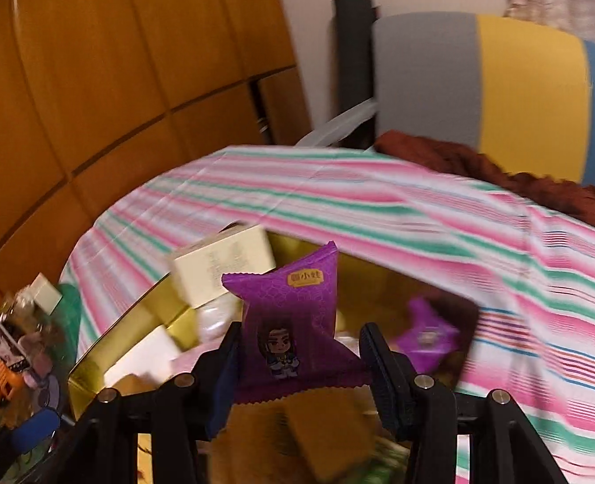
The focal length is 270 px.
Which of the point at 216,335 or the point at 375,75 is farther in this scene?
the point at 375,75

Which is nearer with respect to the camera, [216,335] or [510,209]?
[216,335]

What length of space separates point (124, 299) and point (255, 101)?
996 millimetres

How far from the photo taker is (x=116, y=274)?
391 mm

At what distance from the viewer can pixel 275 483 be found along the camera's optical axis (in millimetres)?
112

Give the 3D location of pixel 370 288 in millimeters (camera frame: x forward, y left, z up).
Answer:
(229, -63, -40)

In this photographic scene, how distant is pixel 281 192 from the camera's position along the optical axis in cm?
44.5

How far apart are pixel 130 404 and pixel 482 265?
0.913 ft

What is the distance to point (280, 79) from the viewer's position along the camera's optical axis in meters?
1.128

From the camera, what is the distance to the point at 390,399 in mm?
70

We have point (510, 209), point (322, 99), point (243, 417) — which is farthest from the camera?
point (322, 99)

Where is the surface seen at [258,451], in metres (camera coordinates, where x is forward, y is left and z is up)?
(0.129, 0.025, -0.127)

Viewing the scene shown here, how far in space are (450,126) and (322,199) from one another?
64.5 cm

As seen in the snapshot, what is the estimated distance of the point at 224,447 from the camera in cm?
14.1

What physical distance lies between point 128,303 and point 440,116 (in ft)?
3.122

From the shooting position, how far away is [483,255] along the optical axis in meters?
0.238

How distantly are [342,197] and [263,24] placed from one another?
1.099 metres

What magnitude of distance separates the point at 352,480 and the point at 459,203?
33.3cm

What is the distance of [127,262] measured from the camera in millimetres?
410

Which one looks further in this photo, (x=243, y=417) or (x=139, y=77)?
(x=139, y=77)

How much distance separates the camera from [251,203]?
1.454ft

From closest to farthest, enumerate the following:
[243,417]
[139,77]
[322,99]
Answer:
1. [243,417]
2. [139,77]
3. [322,99]

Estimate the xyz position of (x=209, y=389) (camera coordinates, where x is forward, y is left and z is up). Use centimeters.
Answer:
(7.1, 2.7, -4.4)
